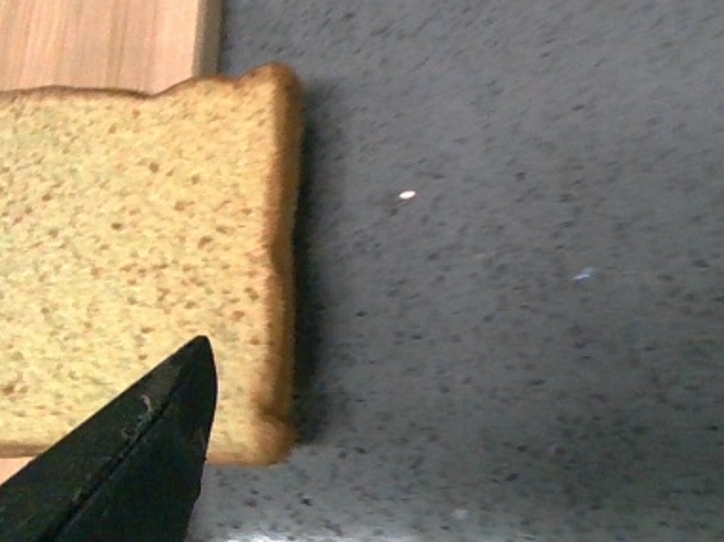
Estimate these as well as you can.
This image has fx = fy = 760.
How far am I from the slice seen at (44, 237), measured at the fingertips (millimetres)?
It measures 186 mm.

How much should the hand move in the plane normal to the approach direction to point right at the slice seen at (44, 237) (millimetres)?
Move the gripper 134 mm to the left and 59 mm down.

